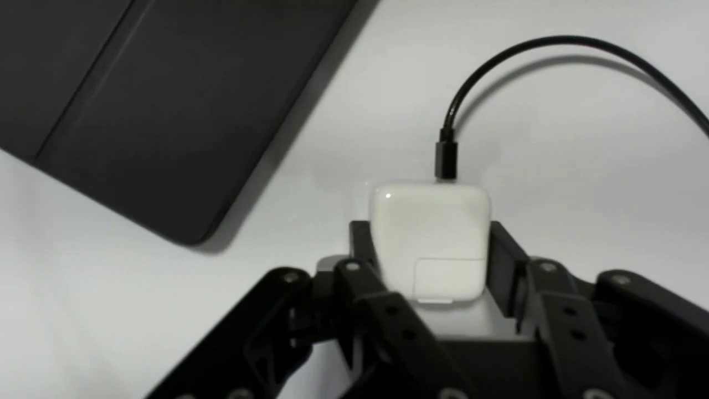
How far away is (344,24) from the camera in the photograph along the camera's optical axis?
0.17m

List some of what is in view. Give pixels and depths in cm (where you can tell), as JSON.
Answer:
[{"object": "white adapter block", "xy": [426, 221], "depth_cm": 14.6}, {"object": "long black cable", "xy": [570, 40]}, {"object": "flat dark laptop", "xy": [167, 111], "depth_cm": 15.4}]

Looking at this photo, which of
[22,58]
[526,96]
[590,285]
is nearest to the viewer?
[590,285]

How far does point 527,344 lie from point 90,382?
6.78 inches

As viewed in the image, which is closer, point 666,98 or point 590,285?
point 590,285

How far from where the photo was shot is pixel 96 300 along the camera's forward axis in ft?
0.55

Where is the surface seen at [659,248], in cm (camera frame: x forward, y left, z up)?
(19.8, -14.8, -2.3)

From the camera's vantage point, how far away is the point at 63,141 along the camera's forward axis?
151mm

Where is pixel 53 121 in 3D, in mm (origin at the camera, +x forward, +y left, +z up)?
(150, 111, 30)

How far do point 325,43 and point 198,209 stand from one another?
8.2 centimetres

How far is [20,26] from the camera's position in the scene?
14.6 centimetres

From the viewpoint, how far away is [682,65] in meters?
0.19

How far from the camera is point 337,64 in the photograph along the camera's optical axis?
0.17m

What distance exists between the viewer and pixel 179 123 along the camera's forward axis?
0.15 meters

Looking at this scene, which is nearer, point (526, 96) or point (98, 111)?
point (98, 111)

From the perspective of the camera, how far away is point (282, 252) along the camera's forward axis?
17.5 centimetres

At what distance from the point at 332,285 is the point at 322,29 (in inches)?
3.93
